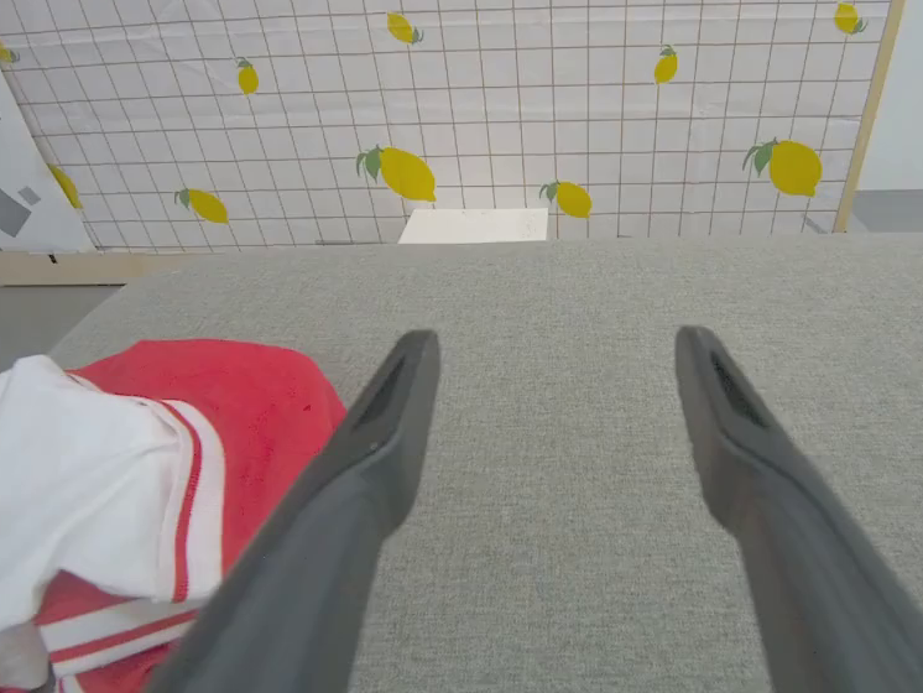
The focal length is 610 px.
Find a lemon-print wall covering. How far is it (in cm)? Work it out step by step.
Pixel: (318, 56)
Edge pixels: (1, 65), (874, 65)
Apparent span = 874 - 1 = 873 px
Real span ≈ 123.7 cm
Depth = focal length * real span / apparent span = 610 * 123.7 / 873 = 86.4 cm
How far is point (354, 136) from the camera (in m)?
0.900
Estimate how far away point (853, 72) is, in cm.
81.8
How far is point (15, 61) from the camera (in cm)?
84.6
